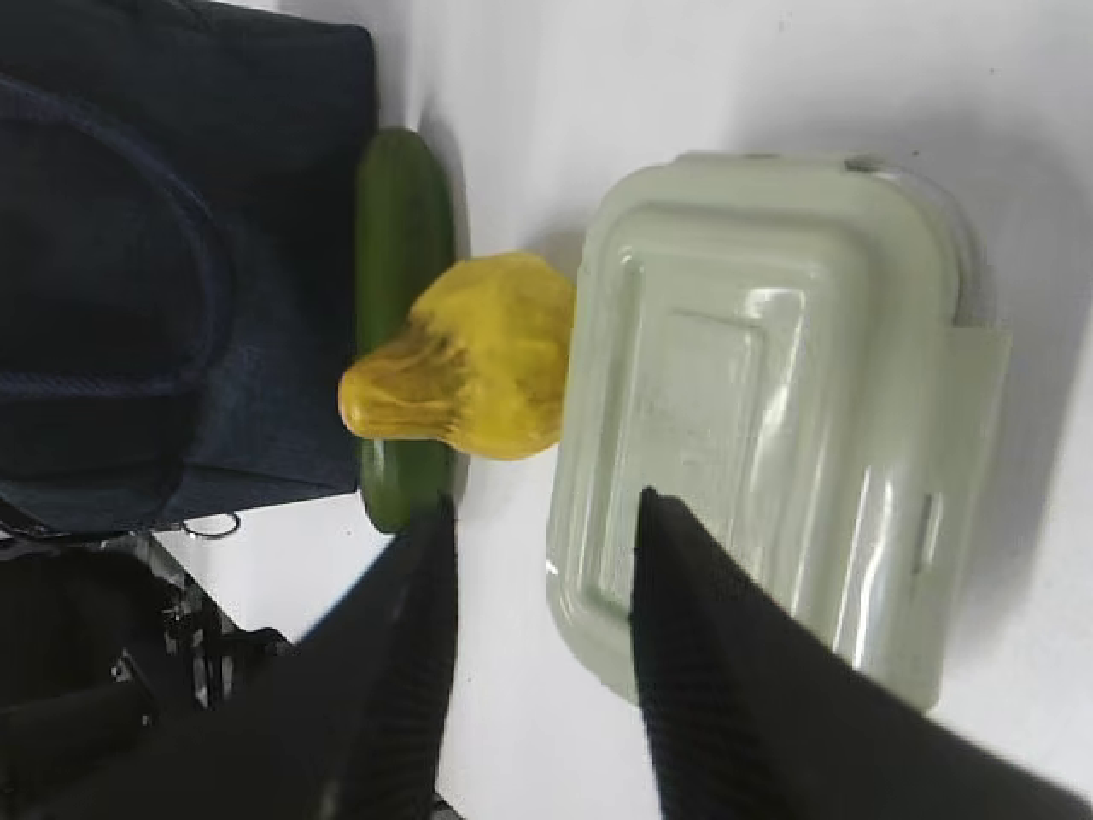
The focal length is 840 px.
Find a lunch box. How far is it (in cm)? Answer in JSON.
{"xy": [769, 395], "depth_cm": 18.5}
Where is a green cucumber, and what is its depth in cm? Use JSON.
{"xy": [402, 222], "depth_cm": 34.4}
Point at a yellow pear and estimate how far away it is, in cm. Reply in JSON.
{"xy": [467, 359], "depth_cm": 27.0}
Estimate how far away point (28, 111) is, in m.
0.28
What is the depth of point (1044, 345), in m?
0.20
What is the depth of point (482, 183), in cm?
35.4
